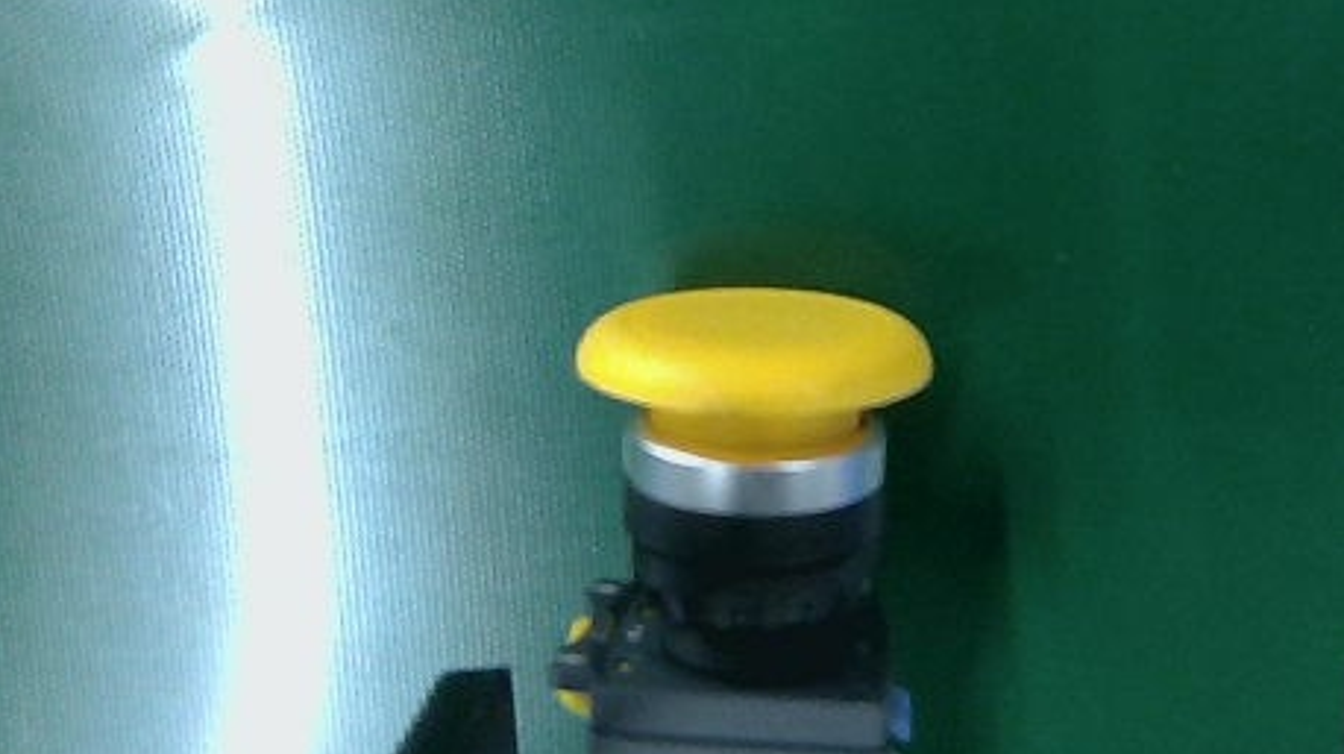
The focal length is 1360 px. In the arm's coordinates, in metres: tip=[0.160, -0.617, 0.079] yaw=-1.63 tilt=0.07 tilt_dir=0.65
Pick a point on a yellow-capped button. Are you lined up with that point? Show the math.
Yellow-capped button: pixel (740, 377)
Spot straight below the gripper: (921, 650)
Gap right in the image: about -0.020 m
Gap up in the image: about 0.040 m
Image right, in the arm's axes = (cos(yaw), sin(yaw)) = (cos(-1.63), sin(-1.63)) = (-0.059, -0.998)
Image up, in the arm's axes = (-sin(yaw), cos(yaw)) = (0.998, -0.059)
Move = gap right * image right + gap up * image up = -0.020 * (-0.059, -0.998) + 0.040 * (0.998, -0.059) = (0.041, 0.018) m
Goal = tip + move = (0.160, -0.617) + (0.041, 0.018) = (0.201, -0.599) m
Length of the move = sqrt(0.041^2 + 0.018^2) = 0.045 m
Lined up (within 0.02 m)? 0.045 >= 0.02, so no
